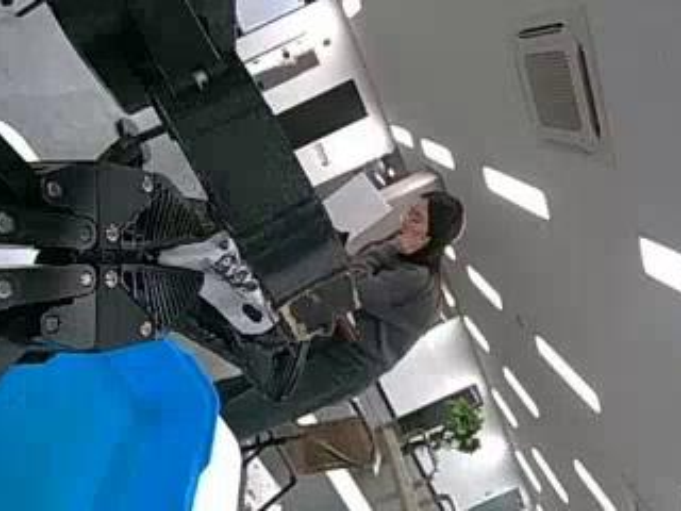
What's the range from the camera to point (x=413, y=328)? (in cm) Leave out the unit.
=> 160.5
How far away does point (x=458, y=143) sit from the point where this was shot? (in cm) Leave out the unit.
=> 515.3
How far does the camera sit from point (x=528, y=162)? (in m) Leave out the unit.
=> 3.841
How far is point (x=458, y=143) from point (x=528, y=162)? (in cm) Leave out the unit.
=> 141.9
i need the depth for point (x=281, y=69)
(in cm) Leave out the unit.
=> 757.2
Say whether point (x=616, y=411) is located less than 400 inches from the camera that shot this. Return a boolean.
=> true
